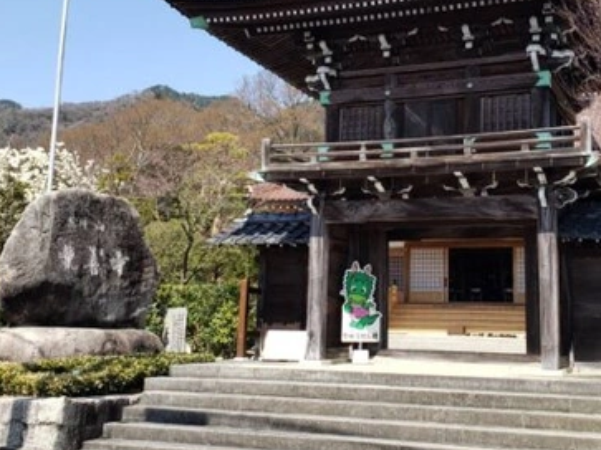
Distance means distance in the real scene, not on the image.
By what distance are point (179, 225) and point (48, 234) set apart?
1646 centimetres

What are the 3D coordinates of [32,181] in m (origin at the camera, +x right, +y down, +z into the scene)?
(-14.08, -2.41, 37.97)

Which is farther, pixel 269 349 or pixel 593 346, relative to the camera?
pixel 269 349

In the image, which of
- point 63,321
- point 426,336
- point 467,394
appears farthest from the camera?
point 426,336

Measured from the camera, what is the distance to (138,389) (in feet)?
39.9

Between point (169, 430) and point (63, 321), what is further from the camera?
point (63, 321)

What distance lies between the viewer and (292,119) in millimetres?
37813

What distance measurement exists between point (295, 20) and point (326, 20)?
2.33ft

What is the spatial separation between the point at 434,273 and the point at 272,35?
1201 centimetres

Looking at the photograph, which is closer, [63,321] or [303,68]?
[63,321]

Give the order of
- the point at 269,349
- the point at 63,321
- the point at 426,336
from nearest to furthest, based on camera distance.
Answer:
1. the point at 63,321
2. the point at 269,349
3. the point at 426,336

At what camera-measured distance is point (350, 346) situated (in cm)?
1546

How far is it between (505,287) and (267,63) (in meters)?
11.8

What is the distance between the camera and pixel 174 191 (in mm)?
35473

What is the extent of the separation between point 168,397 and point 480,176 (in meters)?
6.86

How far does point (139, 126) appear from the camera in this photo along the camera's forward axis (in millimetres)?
45130

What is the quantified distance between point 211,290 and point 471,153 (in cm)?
827

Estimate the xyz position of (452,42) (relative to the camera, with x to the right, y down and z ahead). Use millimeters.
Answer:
(3250, -3909, 14207)

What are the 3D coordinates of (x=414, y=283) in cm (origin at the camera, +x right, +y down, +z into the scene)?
(410, 208, 2450)

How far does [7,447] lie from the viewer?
10.4 m

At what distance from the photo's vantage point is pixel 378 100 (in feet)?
49.4

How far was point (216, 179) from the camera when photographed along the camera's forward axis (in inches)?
1219

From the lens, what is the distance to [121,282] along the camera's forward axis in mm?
13401
